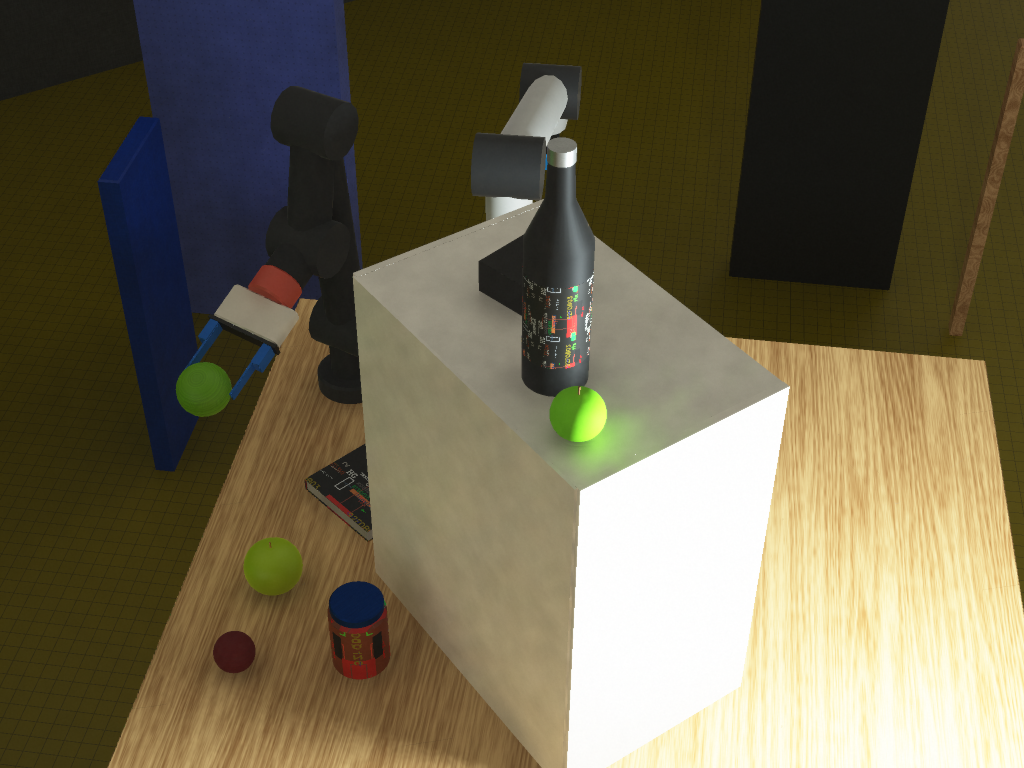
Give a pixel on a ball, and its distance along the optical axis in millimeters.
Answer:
(234, 652), 2021 millimeters

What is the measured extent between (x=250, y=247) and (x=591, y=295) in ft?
8.164

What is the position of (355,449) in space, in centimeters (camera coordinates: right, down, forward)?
(-24.4, 10.2, 236.6)

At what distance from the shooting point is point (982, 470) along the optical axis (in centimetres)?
237.0

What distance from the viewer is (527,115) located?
7.664 ft

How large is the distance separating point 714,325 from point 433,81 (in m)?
1.564

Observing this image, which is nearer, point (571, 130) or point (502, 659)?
point (502, 659)

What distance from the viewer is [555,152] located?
1.510 meters

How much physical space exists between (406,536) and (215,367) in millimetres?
369

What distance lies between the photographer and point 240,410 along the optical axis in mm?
3849

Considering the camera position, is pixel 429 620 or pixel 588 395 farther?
pixel 429 620

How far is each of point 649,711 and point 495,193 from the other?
76.7 cm

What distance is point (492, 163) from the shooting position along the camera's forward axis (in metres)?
2.165

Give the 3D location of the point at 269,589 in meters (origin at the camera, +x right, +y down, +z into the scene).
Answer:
(-0.340, 0.288, 2.126)

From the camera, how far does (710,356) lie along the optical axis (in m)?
1.741

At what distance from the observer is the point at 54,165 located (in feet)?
15.498

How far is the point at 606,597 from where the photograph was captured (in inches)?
67.61

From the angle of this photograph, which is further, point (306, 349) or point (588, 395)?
point (306, 349)
